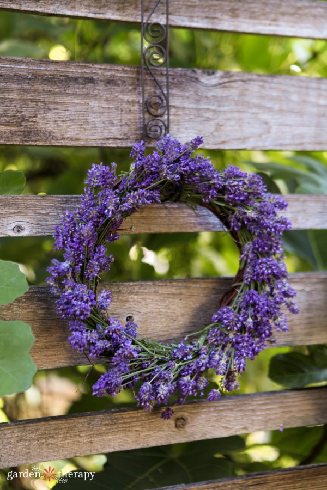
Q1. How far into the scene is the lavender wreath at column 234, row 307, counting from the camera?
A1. 866 millimeters

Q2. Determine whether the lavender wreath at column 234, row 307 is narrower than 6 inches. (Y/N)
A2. N

